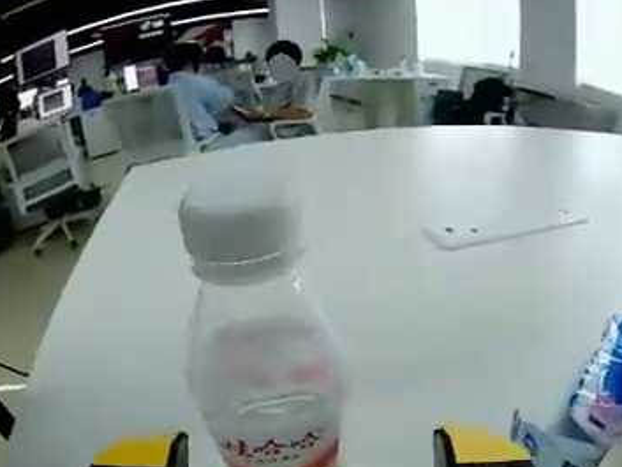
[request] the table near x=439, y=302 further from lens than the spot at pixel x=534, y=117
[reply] No.
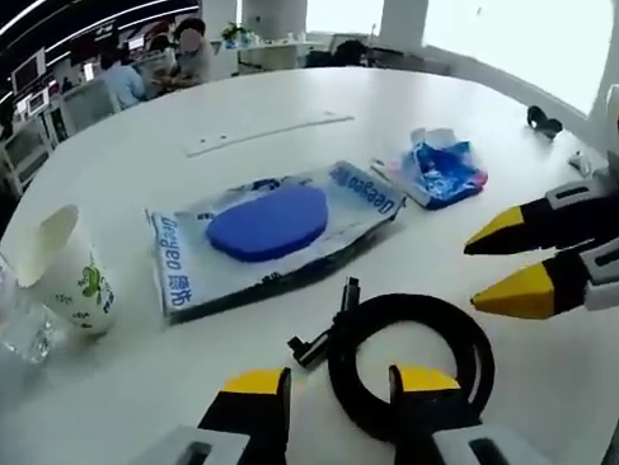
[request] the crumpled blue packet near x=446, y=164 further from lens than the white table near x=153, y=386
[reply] Yes.
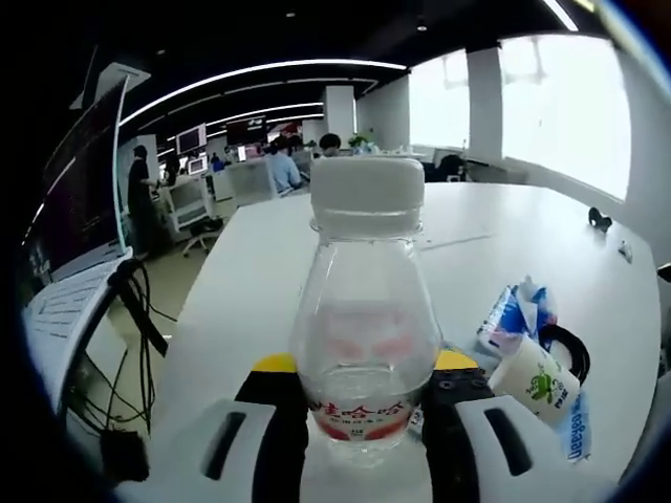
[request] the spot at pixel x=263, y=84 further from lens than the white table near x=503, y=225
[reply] Yes.
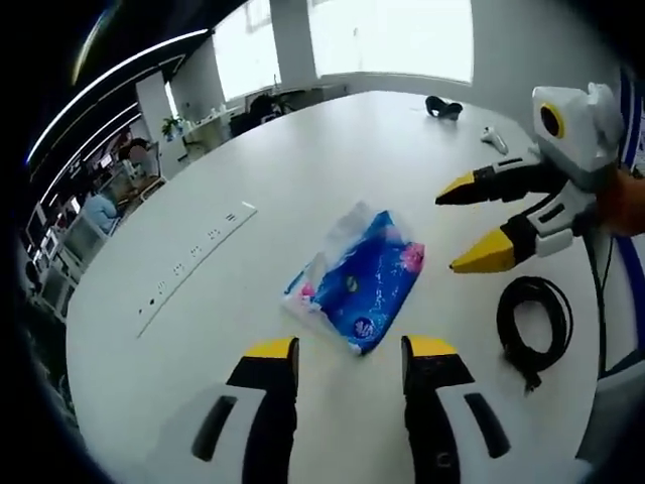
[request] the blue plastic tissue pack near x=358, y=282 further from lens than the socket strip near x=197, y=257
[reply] No.
